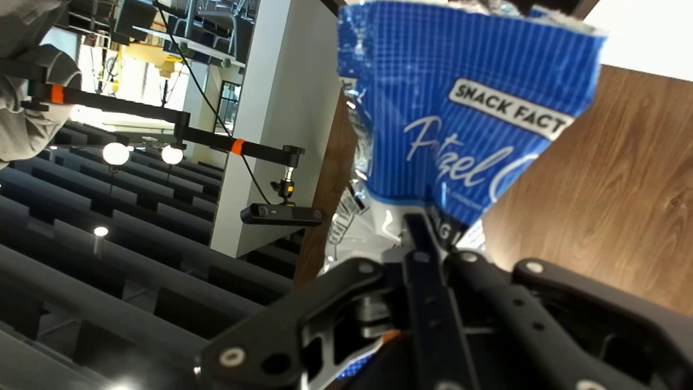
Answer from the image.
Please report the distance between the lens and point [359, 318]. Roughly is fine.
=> 122mm
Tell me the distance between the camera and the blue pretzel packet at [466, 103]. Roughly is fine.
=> 118mm
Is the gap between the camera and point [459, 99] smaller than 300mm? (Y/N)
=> Y
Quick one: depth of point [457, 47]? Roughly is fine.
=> 114mm
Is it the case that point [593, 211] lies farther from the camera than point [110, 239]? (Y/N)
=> N
